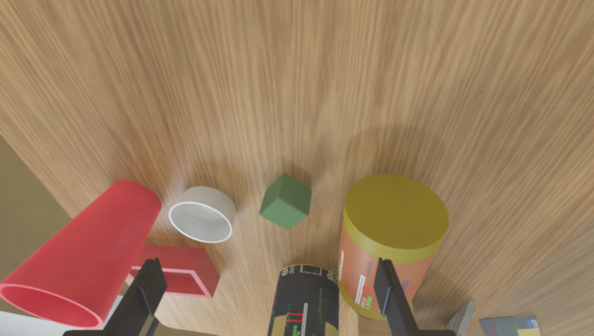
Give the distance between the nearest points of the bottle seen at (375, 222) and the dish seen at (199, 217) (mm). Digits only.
89
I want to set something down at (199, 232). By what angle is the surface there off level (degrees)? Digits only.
85
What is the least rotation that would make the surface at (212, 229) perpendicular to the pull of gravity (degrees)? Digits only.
80
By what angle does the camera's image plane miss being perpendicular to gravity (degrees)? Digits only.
41
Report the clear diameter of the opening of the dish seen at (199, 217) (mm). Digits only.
50
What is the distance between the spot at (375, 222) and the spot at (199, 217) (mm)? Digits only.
162
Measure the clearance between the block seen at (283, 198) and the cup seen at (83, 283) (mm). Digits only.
99
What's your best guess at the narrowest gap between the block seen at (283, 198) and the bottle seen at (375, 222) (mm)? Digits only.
24
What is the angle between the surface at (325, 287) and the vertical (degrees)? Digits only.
0
